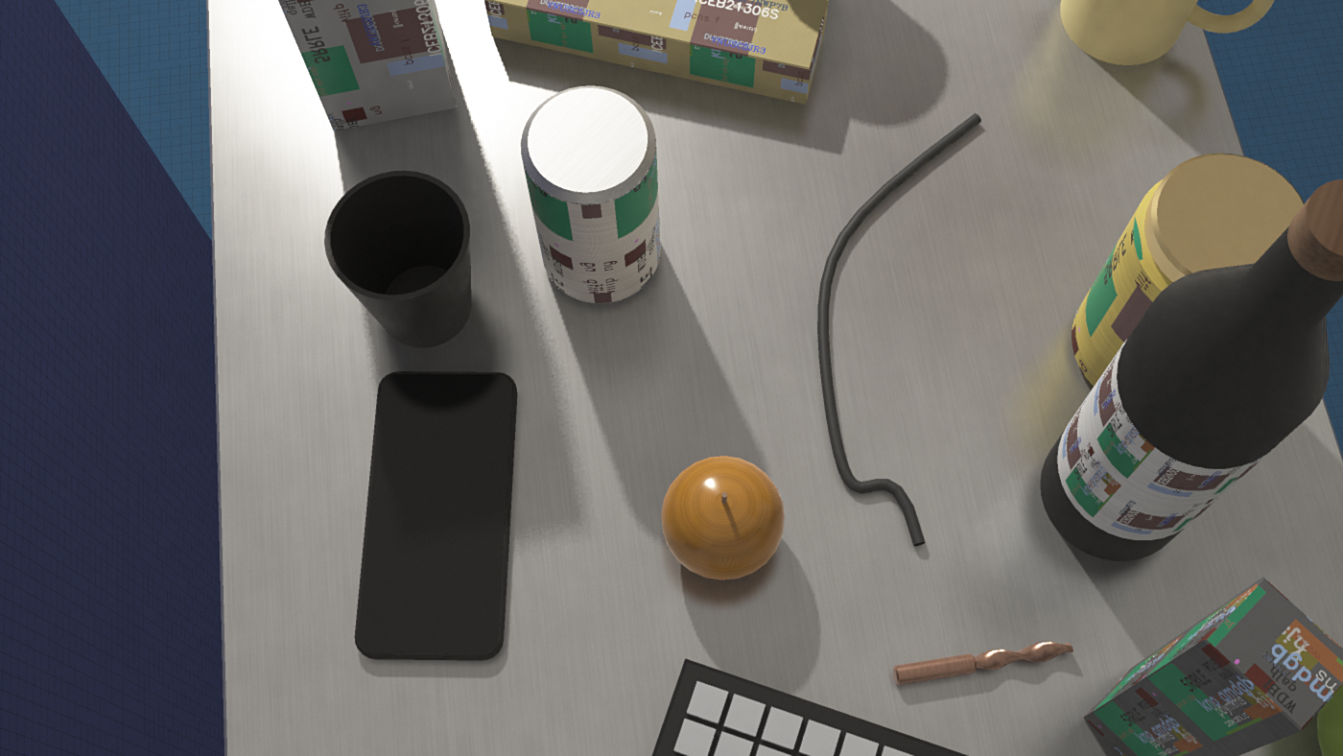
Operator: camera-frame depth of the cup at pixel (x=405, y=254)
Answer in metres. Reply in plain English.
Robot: Roughly 0.811 m from the viewpoint.
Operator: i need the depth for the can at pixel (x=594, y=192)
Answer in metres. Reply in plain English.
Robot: The can at pixel (x=594, y=192) sits about 0.706 m away.
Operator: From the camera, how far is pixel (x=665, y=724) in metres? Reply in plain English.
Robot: The camera is 0.719 m from pixel (x=665, y=724).
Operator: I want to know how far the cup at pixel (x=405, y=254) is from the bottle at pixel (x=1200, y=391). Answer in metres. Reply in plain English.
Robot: ~0.428 m
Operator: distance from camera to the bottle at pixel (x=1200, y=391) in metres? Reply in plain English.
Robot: The camera is 0.580 m from the bottle at pixel (x=1200, y=391).
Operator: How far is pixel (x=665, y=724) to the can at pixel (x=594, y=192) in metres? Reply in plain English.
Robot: Around 0.259 m, point to point.
